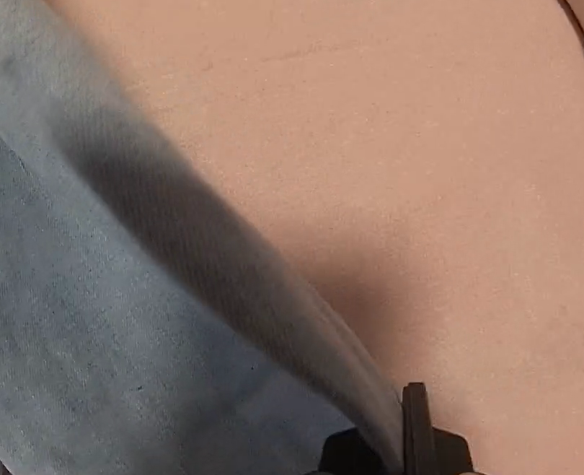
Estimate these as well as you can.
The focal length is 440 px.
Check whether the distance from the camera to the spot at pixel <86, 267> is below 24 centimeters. Yes.
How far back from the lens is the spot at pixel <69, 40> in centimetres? 13.7 centimeters.
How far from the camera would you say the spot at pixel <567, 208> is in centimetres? 15.4 centimeters.
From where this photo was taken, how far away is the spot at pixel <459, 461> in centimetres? 7.5 centimeters.
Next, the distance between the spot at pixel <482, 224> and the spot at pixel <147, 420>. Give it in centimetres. 13.0 centimeters.
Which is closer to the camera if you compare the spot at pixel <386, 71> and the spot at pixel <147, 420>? The spot at pixel <147, 420>.
